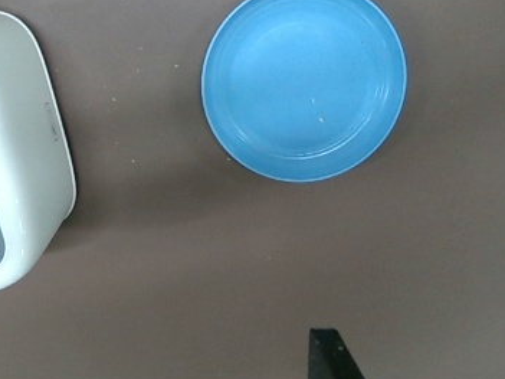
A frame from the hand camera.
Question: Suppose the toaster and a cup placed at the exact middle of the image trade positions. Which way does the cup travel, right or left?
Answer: Left.

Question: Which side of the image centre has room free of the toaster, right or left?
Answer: Right.

